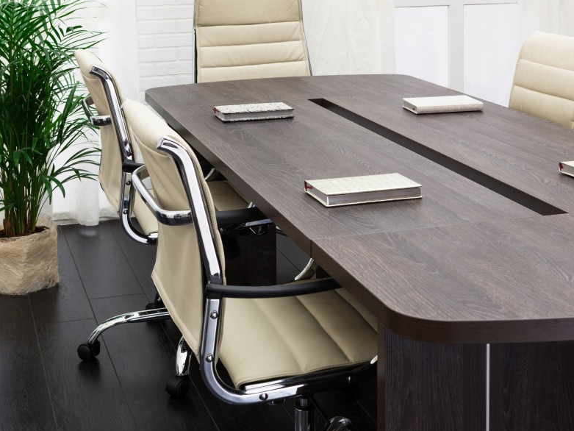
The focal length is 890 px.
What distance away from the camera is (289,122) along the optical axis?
2.75 metres

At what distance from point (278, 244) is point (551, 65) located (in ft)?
4.97

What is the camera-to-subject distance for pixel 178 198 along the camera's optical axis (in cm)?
164

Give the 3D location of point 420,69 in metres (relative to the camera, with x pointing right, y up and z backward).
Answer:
(0.75, 0.83, -5.00)

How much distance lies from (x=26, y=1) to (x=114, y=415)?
1.63 meters

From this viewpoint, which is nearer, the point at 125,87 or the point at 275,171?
the point at 275,171

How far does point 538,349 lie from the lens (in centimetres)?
154

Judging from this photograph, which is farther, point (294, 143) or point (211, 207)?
point (294, 143)

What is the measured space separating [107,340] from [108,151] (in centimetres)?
63

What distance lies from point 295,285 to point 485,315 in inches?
18.2

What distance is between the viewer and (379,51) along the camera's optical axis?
4.59 meters

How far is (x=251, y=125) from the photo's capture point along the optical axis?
2710 millimetres

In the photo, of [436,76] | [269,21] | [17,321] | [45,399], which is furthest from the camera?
[436,76]

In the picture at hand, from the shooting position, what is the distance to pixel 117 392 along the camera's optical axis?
2581 millimetres

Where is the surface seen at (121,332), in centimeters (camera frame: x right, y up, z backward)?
(-56, -40, -303)

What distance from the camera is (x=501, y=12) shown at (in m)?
4.99

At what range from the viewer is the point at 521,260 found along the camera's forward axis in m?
1.47

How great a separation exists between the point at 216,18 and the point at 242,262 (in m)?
1.29

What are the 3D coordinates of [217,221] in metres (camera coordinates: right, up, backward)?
(-0.15, -0.01, -1.99)

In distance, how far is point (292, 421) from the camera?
7.83 ft

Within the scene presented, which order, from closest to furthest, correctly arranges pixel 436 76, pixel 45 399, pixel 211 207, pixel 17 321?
pixel 211 207
pixel 45 399
pixel 17 321
pixel 436 76

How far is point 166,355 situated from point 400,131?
1019 mm

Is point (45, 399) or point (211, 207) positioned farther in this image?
point (45, 399)
